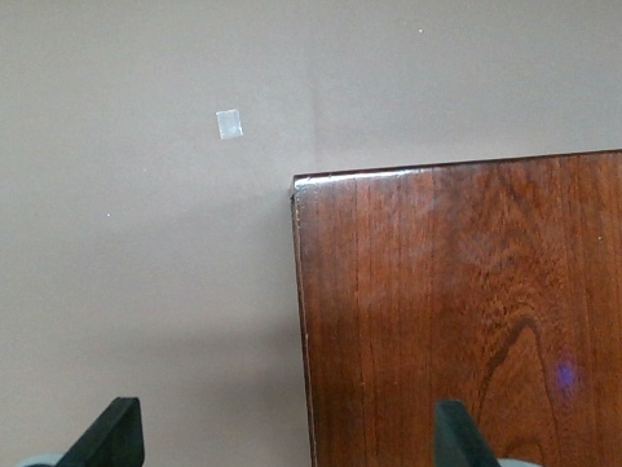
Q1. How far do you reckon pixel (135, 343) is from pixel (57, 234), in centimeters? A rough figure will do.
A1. 15 centimeters

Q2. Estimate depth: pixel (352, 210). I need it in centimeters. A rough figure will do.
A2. 35 centimeters

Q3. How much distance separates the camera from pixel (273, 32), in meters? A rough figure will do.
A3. 0.55 meters

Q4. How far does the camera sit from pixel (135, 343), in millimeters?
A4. 548 millimeters

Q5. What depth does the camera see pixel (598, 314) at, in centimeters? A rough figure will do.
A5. 37 centimeters

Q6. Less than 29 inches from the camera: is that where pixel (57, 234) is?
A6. Yep

